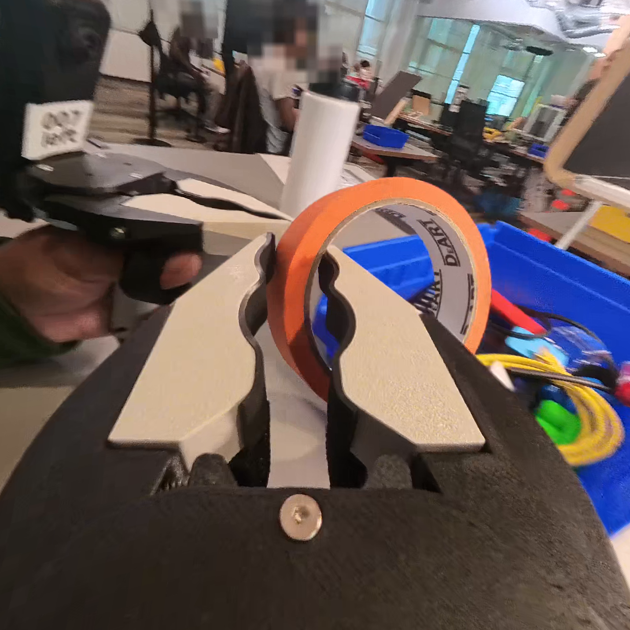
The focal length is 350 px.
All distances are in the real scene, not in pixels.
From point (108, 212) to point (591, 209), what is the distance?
2.072 feet

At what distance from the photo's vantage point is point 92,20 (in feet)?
0.475

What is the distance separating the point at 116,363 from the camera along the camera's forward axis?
79 millimetres

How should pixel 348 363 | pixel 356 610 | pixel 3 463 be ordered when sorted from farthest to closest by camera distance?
pixel 3 463, pixel 348 363, pixel 356 610

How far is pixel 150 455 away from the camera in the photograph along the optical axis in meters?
0.064

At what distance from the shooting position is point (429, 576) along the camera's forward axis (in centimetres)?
5.0

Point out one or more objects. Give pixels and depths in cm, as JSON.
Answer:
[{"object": "white roll", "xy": [319, 147], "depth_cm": 41.6}]

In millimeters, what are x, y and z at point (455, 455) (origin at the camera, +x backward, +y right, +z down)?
(-67, 25, 24)

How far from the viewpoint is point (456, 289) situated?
0.165m

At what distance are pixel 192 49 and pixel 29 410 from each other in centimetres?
451.0

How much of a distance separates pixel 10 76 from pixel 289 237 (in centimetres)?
15.0

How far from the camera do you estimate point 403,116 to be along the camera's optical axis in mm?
4646

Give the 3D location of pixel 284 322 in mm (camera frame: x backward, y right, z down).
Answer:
(-127, -11, 1)

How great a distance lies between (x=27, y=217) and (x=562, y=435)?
381 mm

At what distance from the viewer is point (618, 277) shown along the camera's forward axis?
376 millimetres

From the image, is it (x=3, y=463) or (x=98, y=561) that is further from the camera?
(x=3, y=463)

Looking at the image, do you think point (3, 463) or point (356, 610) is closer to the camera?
point (356, 610)

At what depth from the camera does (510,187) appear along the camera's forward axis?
13.068ft
